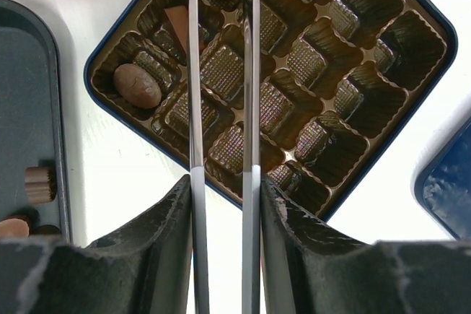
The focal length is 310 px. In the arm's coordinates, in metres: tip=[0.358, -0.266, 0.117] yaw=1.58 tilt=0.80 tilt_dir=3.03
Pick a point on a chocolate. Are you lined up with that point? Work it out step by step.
Chocolate: at (137, 86)
Where the gripper would land, going straight down: (214, 155)
Error right in the picture ~ -0.053 m
Error up in the picture ~ 0.050 m
Picture right, in the arm's axes = (cos(yaw), sin(yaw)) = (cos(1.58), sin(1.58)) = (-0.009, 1.000)
Picture up, in the arm's axes = (-sin(yaw), cos(yaw)) = (-1.000, -0.009)
Move = error right * picture right + error up * picture up = -0.053 * (-0.009, 1.000) + 0.050 * (-1.000, -0.009) = (-0.050, -0.053) m
Goal = tip + move = (0.358, -0.266) + (-0.050, -0.053) = (0.308, -0.319) m
Distance to move = sqrt((-0.050)**2 + (-0.053)**2) = 0.073 m
Lined up (within 0.02 m)? 0.073 >= 0.02, so no
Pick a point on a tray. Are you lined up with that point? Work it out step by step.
Tray: at (358, 40)
Where the gripper would land, going straight down: (214, 155)
Error right in the picture ~ 0.105 m
Error up in the picture ~ 0.084 m
Picture right, in the arm's axes = (cos(yaw), sin(yaw)) = (cos(1.58), sin(1.58)) = (-0.009, 1.000)
Picture up, in the arm's axes = (-sin(yaw), cos(yaw)) = (-1.000, -0.009)
Move = error right * picture right + error up * picture up = 0.105 * (-0.009, 1.000) + 0.084 * (-1.000, -0.009) = (-0.085, 0.104) m
Goal = tip + move = (0.358, -0.266) + (-0.085, 0.104) = (0.273, -0.162) m
Distance to move = sqrt((-0.085)**2 + 0.104**2) = 0.134 m
Lined up (within 0.02 m)? 0.134 >= 0.02, so no
